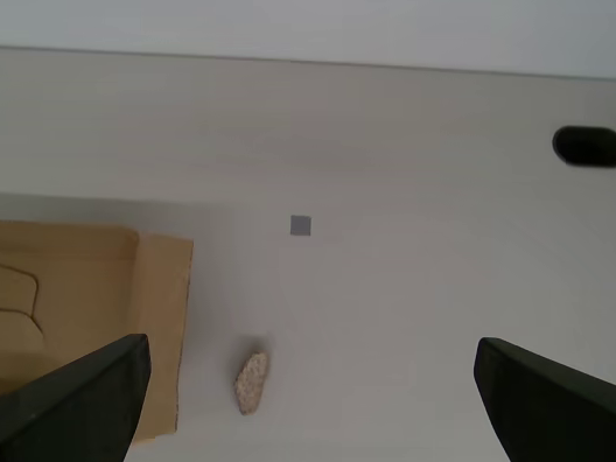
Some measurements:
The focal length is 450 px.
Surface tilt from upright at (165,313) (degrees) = 53 degrees
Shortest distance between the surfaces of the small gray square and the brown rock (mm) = 149mm
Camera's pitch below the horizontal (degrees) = 68 degrees
